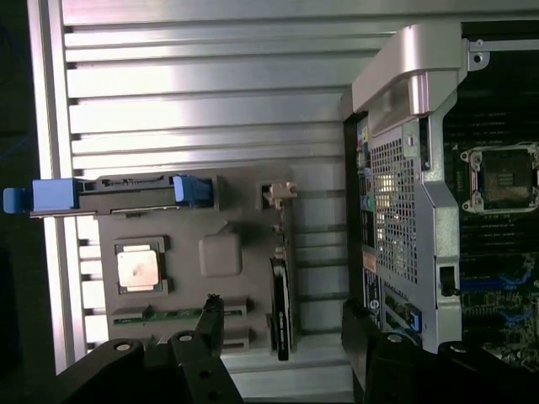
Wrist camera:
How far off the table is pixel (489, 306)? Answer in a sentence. It's 1.9 cm up.
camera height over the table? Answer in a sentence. It's 38.0 cm up.
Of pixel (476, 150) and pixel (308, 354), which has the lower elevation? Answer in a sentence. Pixel (308, 354) is lower.
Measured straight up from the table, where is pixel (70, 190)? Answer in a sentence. It's 16.1 cm up.
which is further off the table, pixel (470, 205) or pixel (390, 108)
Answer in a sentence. It's pixel (390, 108).
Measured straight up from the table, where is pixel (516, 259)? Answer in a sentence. Its height is 2.0 cm.
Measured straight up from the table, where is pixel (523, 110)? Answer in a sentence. Its height is 2.0 cm.
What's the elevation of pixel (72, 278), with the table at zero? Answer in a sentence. It's 0.0 cm up.
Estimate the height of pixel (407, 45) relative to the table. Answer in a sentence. Its height is 16.4 cm.
